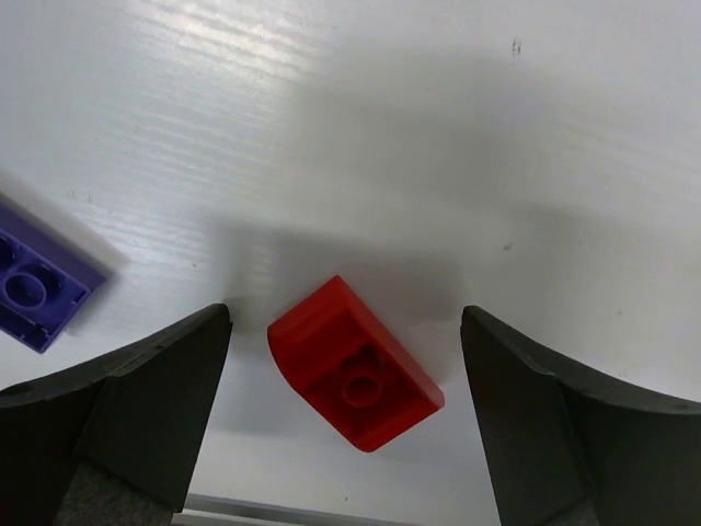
Prompt: Please report the distance between the lens and pixel (15, 358). Use cm. Reply in plain English.
Response: 15.3 cm from the camera.

Prompt: What's the camera depth reading for pixel (184, 168)? Use cm. Reply in plain English.
Response: The camera is 13.2 cm from pixel (184, 168).

Prompt: Checking: how far is pixel (246, 33) from my camera right now? Use cm. Reply in plain English.
Response: Somewhere near 11.9 cm.

